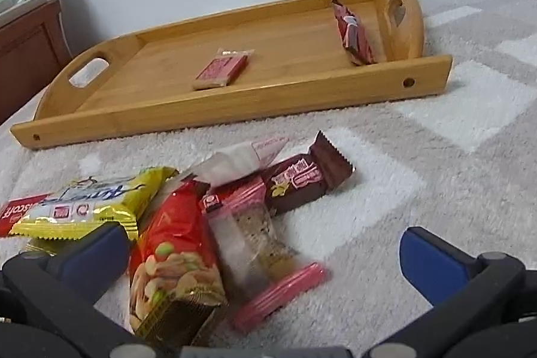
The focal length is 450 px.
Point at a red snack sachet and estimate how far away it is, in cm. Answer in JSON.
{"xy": [354, 42], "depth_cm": 32.6}
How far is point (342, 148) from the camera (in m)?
0.272
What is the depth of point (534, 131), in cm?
23.5
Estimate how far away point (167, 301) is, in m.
0.160
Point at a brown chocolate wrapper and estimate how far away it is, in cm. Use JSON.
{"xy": [298, 180], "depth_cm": 23.5}
